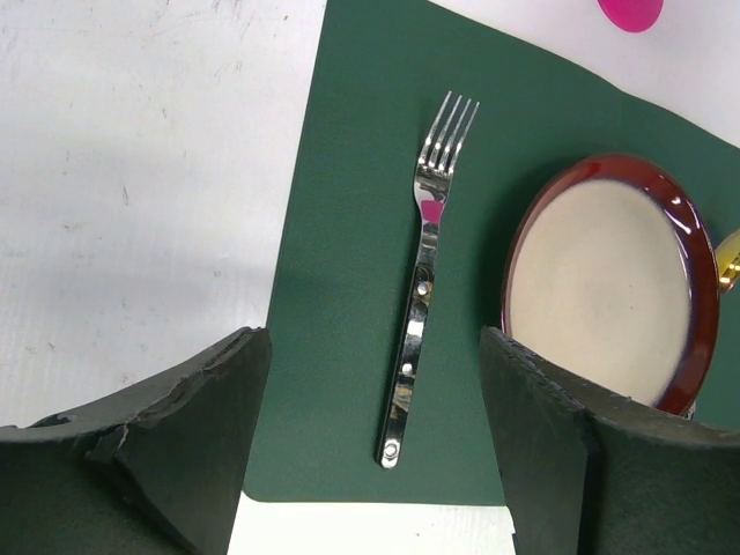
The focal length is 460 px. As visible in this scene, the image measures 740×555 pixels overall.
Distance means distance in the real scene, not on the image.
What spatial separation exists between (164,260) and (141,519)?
16.6 centimetres

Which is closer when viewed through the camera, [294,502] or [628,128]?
[294,502]

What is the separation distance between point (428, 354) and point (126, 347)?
0.160 metres

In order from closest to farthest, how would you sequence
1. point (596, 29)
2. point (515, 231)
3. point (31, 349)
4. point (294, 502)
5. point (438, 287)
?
point (31, 349) < point (294, 502) < point (438, 287) < point (515, 231) < point (596, 29)

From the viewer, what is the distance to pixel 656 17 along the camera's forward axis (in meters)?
0.345

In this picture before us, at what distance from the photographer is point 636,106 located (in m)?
0.335

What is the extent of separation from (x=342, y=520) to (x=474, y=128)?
0.801 feet

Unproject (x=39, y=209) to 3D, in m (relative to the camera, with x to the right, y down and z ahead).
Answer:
(-0.146, -0.032, 0.198)

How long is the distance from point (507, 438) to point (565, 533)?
36 millimetres

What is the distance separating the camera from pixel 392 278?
0.261 metres

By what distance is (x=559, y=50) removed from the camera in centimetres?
30.8

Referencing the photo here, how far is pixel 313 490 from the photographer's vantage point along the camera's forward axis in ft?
0.804

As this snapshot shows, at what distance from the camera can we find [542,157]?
300 millimetres

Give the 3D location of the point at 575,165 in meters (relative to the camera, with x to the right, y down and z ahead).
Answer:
(0.129, -0.073, 0.283)

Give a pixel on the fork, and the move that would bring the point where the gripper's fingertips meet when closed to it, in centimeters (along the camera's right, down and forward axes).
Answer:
(422,290), offset (2.9, -1.3, 10.6)

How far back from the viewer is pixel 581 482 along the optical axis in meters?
0.074

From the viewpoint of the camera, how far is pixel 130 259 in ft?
0.694

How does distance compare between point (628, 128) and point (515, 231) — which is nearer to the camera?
point (515, 231)
